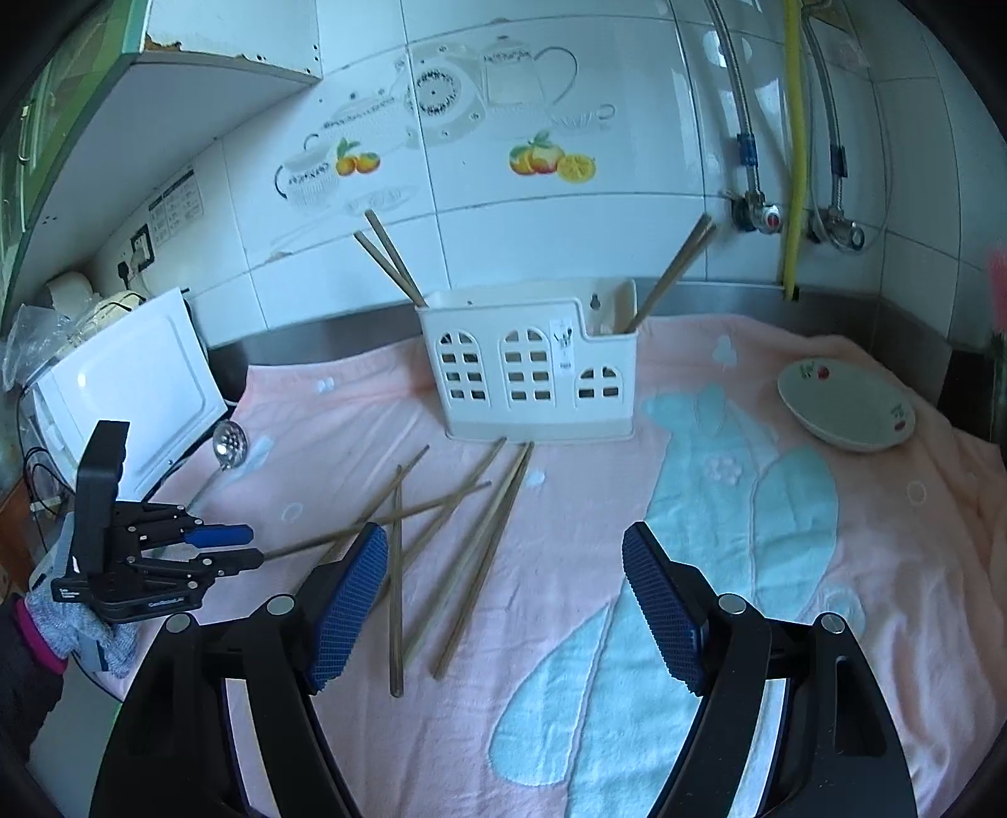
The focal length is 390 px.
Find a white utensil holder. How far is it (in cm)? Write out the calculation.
Position in the image: (529, 359)
Edges: (431, 365), (635, 357)
Apparent size = √((635 - 431)² + (365 - 357)²) = 204 px
Actual size ≈ 18.7 cm
Depth = focal length × actual size / apparent size = 390 × 18.7 / 204 = 35.8 cm
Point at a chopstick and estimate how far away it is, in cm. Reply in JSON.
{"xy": [704, 228], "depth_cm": 21.9}
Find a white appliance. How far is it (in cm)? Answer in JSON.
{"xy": [173, 404], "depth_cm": 44.0}
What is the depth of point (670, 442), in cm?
34.9
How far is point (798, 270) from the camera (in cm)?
37.4
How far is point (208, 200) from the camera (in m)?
0.416
